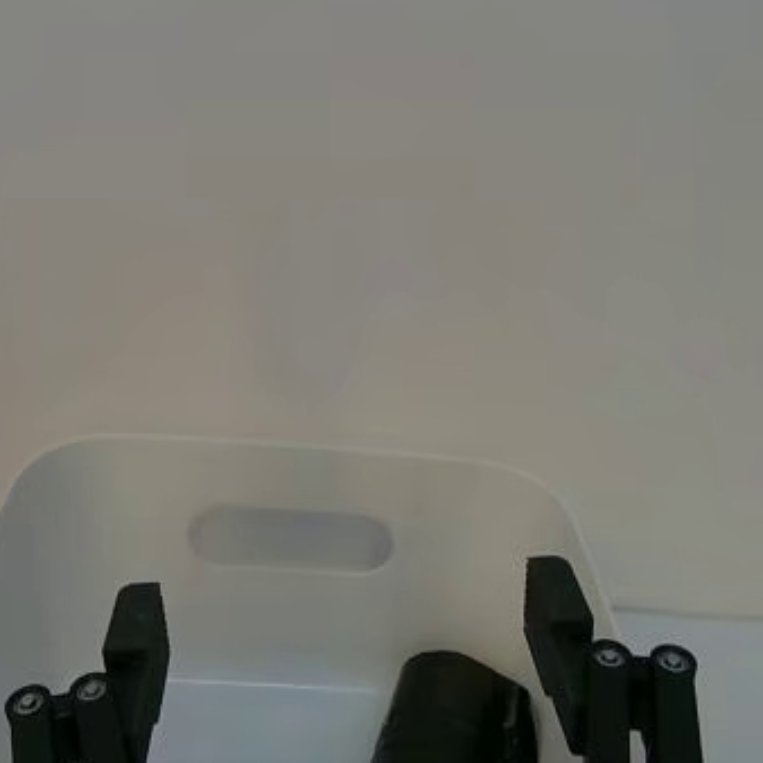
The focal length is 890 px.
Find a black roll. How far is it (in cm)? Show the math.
Pixel: (454, 721)
Edges: (389, 712), (533, 725)
Size in the image = √((533 − 389)² + (725 − 712)²) = 145 px
Physical size ≈ 5.3 cm
Distance from the camera = focal length × physical size ÷ size in the image = 890 × 5.3 ÷ 145 = 32.5 cm
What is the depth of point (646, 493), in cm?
39.5
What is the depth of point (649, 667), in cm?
13.6
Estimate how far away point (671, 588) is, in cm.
42.2
